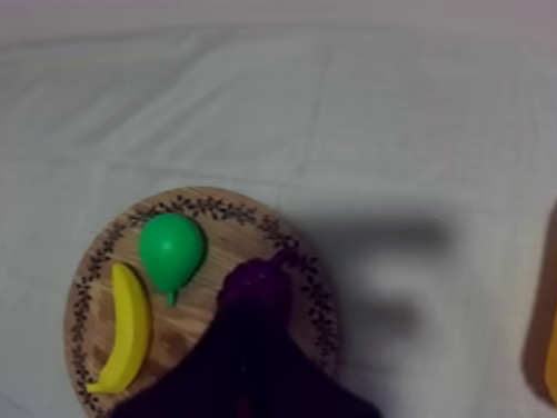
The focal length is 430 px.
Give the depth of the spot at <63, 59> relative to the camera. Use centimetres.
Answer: Approximately 57.0cm
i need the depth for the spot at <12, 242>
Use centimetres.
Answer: Approximately 49.9cm
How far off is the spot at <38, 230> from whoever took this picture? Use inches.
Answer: Approximately 19.5in
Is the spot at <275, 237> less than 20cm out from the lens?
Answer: No
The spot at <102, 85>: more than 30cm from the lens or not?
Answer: Yes
